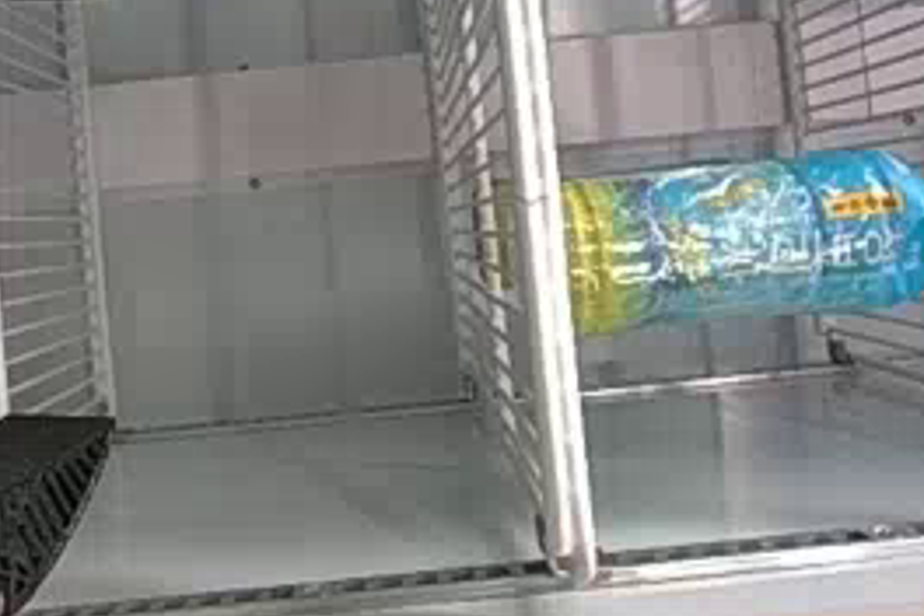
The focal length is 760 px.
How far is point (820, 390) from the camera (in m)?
0.522
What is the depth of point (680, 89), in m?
0.594
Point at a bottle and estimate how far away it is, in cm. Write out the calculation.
Location: (813, 232)
Opposite edges: (791, 162), (805, 312)
Size in pixels = √((805 − 791)² + (312 − 162)²) = 151 px
Actual size ≈ 6.0 cm
Distance from the camera = focal length × actual size ÷ size in pixels = 760 × 6.0 ÷ 151 = 30.2 cm
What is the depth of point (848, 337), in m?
0.567
